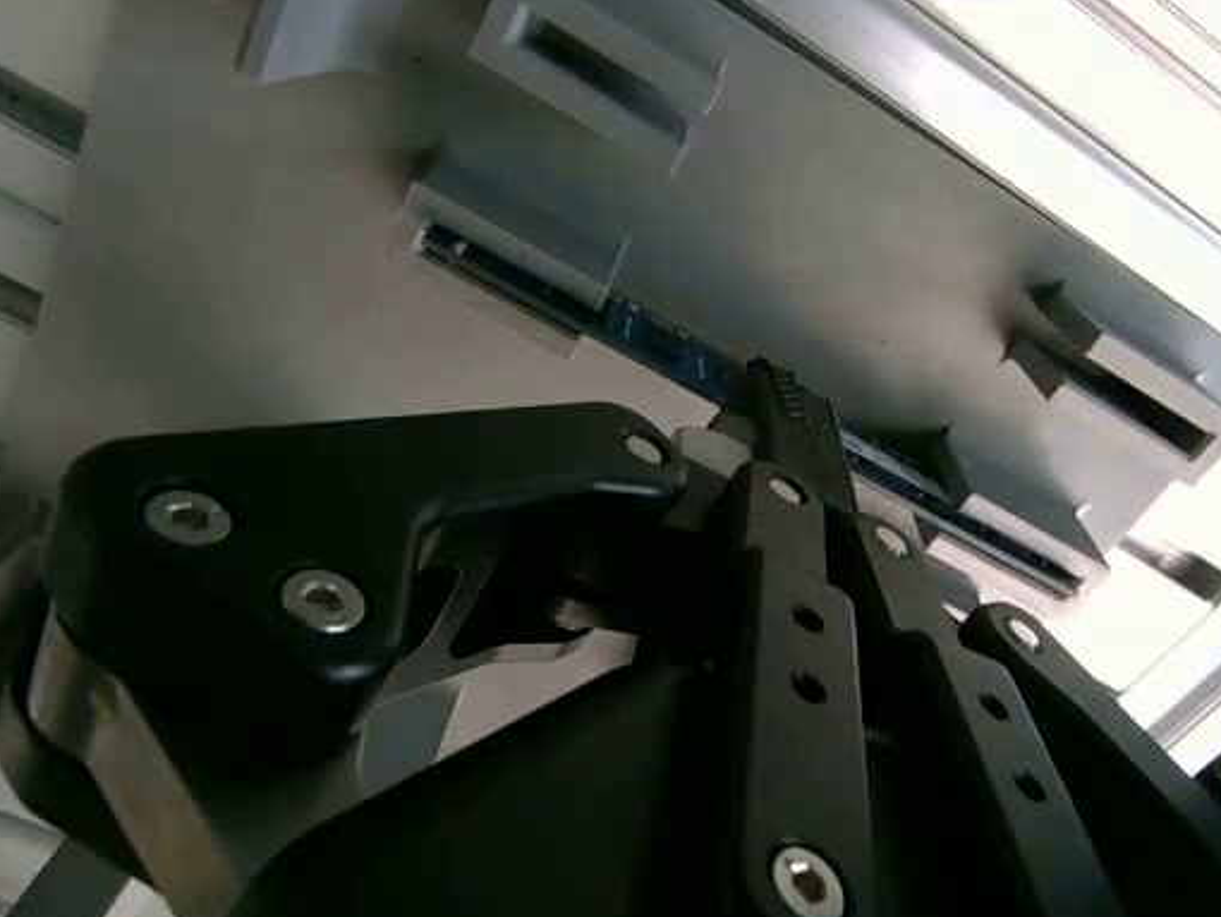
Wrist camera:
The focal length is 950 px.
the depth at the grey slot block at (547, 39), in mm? Estimated at 143 mm.
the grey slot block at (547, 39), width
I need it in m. 0.015 m or so.
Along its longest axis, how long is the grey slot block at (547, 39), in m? 0.034 m or so.
